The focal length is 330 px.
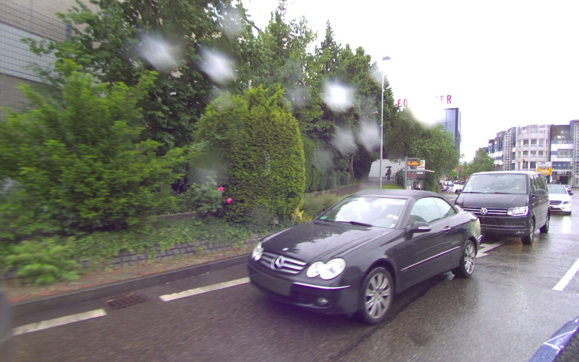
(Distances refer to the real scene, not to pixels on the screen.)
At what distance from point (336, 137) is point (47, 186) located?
956 inches

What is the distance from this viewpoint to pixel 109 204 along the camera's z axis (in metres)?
5.58

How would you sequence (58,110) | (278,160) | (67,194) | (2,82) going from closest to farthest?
(67,194), (58,110), (278,160), (2,82)

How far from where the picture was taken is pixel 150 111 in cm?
1127

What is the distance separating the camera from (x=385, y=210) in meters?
5.90

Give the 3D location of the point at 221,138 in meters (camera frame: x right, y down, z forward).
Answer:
(-1.51, -0.90, 7.26)

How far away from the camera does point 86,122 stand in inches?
219

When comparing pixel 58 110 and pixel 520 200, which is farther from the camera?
pixel 520 200

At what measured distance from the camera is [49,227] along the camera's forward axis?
16.5 feet

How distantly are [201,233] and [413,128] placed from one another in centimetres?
3397

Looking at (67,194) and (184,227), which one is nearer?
(67,194)

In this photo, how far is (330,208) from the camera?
520 cm

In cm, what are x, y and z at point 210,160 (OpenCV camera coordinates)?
(-179, -45, 749)

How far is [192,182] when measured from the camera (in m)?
8.02

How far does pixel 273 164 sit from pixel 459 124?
46171mm

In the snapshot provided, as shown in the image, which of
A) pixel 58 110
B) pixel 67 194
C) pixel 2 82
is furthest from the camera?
pixel 2 82

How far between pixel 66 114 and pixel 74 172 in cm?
94

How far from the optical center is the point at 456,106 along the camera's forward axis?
1820 inches

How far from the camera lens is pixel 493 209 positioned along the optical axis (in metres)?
8.40

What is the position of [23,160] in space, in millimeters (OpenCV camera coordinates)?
(-4097, -299, 5068)

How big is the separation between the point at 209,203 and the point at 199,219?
2.85 feet

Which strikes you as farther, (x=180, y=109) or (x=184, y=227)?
(x=180, y=109)

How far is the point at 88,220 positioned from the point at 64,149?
127 centimetres
